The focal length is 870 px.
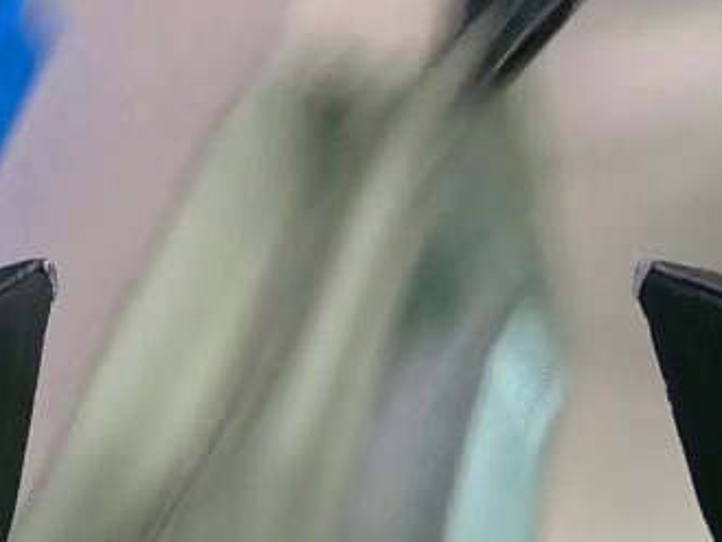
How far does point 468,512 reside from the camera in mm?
258

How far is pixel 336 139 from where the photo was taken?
0.23 meters

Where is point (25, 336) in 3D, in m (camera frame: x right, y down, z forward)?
(-0.036, 0.007, 0.090)

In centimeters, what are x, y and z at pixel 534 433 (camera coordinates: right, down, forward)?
(6.1, 5.8, 31.9)

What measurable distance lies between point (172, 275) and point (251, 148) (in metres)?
0.04

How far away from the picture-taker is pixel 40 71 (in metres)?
0.59

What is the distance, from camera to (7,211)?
50.6 centimetres

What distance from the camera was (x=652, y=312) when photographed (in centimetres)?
11.0

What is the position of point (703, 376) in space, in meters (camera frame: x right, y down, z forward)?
(0.036, 0.011, 0.096)

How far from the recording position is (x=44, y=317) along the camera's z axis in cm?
9.8

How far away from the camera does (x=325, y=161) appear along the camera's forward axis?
8.82 inches

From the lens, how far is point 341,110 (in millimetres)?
233

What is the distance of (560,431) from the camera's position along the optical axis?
0.33 metres
